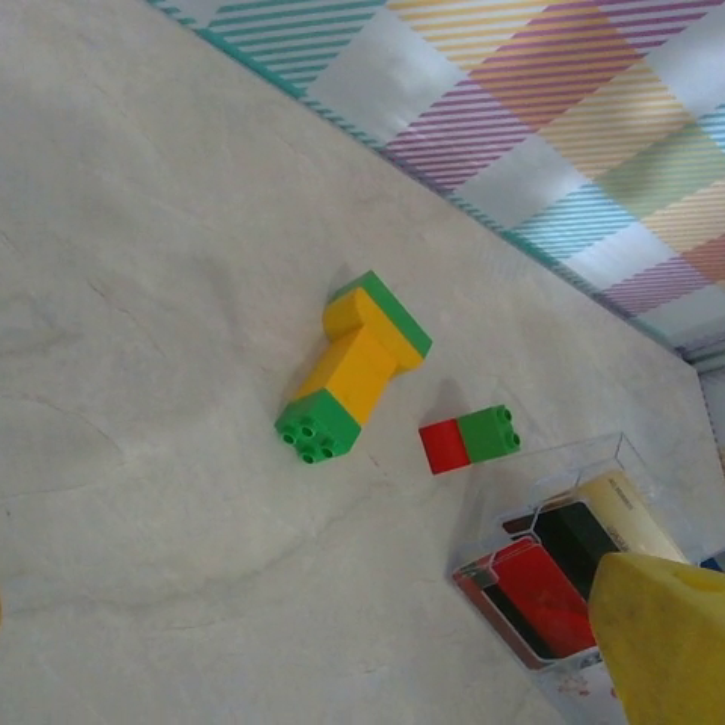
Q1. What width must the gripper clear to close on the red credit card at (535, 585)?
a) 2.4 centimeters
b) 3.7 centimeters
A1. b) 3.7 centimeters

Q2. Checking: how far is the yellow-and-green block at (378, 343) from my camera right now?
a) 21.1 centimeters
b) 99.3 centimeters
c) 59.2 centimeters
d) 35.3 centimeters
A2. d) 35.3 centimeters

